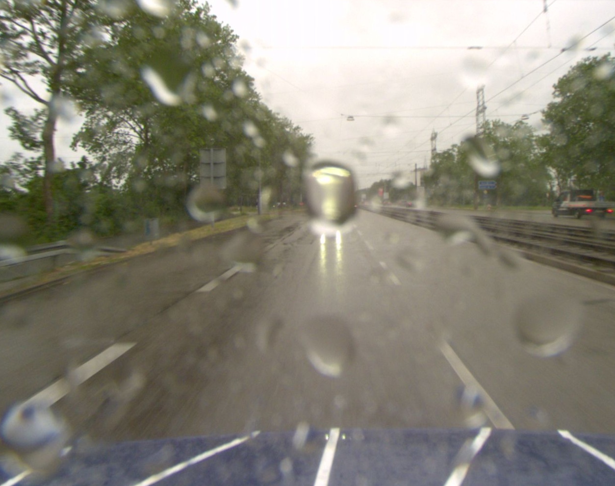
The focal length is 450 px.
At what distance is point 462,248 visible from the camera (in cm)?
1286

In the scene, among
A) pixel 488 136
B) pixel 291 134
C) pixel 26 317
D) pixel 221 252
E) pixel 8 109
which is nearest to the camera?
pixel 26 317

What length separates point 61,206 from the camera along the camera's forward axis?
62.3 feet

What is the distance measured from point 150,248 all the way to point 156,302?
29.2 ft

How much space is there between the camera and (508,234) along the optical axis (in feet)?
56.8

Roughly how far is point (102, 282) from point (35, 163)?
974 cm

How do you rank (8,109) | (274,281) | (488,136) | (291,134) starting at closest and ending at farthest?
(274,281) → (8,109) → (488,136) → (291,134)

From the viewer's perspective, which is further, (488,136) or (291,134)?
(291,134)

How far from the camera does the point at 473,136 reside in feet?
226

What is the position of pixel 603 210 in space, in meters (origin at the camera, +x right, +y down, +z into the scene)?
(21.47, -2.36, 30.70)

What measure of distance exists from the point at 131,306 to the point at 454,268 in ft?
21.2

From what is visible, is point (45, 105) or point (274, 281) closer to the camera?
point (274, 281)

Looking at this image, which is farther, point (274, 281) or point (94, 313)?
point (274, 281)

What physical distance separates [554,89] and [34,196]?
52.5 metres

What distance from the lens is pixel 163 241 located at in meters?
19.7

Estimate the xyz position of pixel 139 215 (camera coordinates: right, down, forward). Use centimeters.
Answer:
(-1062, -188, 2925)

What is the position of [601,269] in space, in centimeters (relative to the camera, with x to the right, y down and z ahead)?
(545, 49, 795)

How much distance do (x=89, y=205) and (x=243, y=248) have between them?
8.87m

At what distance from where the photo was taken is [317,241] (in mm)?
18244

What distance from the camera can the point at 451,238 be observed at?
1574 centimetres

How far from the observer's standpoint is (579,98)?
143 feet

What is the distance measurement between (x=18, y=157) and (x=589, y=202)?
34.4 metres

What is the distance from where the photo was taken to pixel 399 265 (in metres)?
10.3
